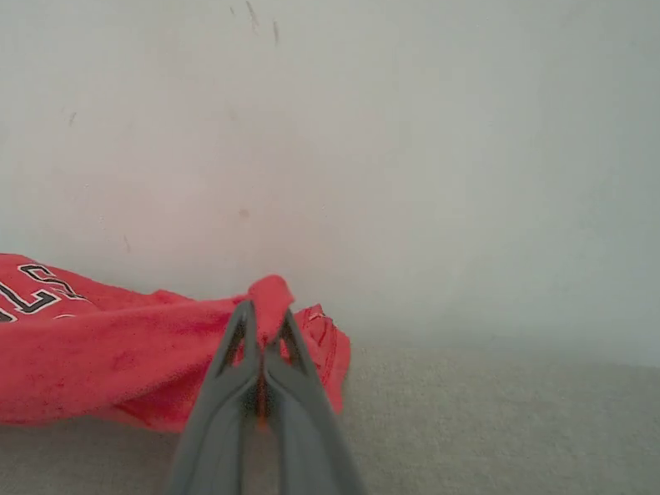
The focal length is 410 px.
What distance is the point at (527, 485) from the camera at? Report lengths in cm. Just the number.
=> 23.0
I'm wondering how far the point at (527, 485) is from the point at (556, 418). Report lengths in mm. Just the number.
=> 62
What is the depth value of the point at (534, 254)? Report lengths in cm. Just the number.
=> 40.2
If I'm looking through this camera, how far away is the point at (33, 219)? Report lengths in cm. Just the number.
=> 38.1
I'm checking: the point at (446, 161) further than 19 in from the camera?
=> No.
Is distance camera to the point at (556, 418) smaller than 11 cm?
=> No.
